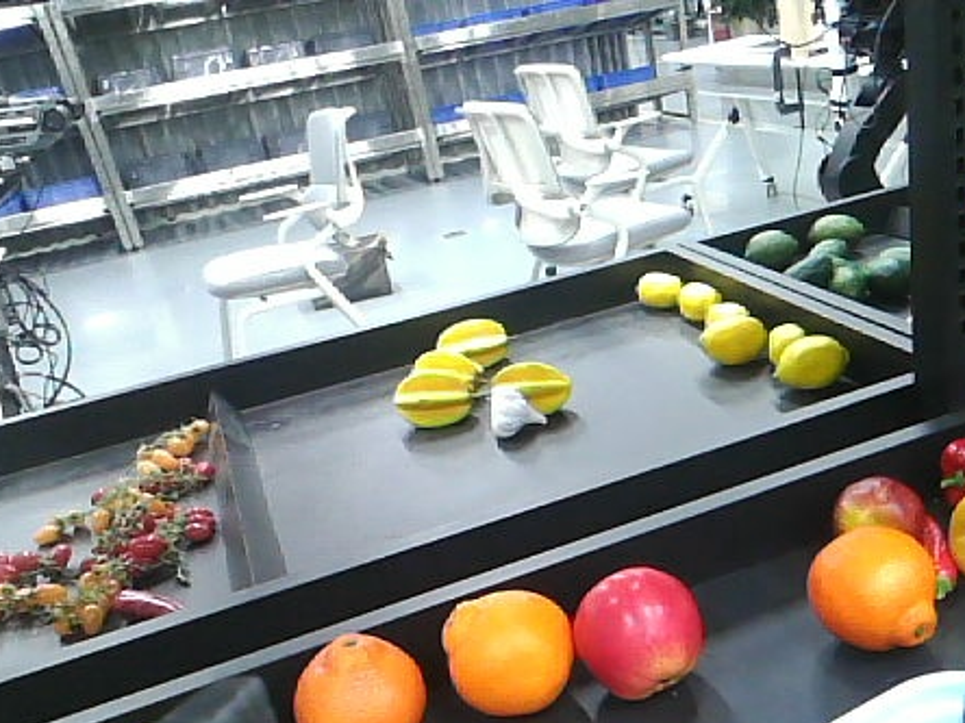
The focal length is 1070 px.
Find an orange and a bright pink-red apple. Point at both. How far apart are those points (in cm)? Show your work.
Orange: pixel (364, 695), depth ≈ 73.9 cm
Bright pink-red apple: pixel (637, 624), depth ≈ 75.3 cm
Difference across the image ≈ 19.3 cm
Depth difference = 75.3 - 73.9 = 1.4 cm
Distance = √(difference across the image² + depth difference²) = √(19.3² + 1.4²) = 19.4 cm
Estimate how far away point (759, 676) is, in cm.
80.1
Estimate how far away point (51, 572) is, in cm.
109.9
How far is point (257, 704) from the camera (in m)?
0.112
